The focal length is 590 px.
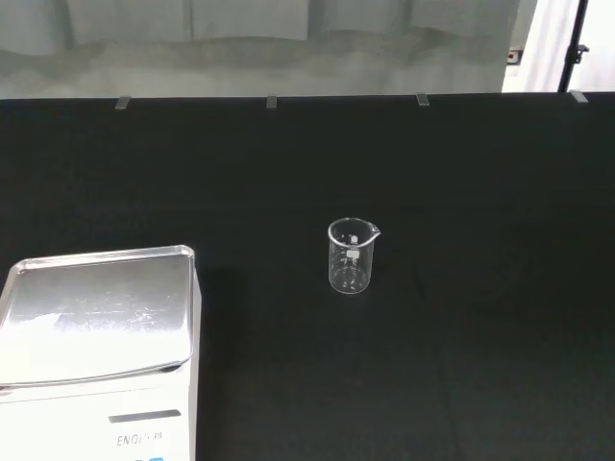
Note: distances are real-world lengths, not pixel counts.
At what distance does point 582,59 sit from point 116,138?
1131 mm

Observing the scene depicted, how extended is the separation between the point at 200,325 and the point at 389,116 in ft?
1.791

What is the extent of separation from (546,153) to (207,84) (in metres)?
0.733

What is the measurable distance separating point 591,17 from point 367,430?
123.3 cm

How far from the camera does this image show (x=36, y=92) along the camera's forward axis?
134.3 cm

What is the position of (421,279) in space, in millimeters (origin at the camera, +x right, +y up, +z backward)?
(134, -59, -707)

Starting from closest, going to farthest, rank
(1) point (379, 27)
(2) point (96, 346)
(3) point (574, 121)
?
(2) point (96, 346) < (3) point (574, 121) < (1) point (379, 27)

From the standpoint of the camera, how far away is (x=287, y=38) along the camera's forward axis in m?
1.223

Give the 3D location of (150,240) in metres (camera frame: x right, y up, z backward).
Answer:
(-0.206, -0.012, -0.760)

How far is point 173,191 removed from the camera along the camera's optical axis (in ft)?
2.760

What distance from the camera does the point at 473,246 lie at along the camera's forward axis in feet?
2.474

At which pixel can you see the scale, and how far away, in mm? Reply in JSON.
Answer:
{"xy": [97, 351], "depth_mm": 533}

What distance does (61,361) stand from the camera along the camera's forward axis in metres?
0.523

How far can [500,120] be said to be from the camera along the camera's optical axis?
99.6 cm

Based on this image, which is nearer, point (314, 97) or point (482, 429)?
point (482, 429)

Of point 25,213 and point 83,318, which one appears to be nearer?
point 83,318

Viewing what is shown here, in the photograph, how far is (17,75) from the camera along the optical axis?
131.8 cm

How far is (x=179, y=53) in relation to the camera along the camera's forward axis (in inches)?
49.42

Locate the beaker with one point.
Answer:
[351,255]
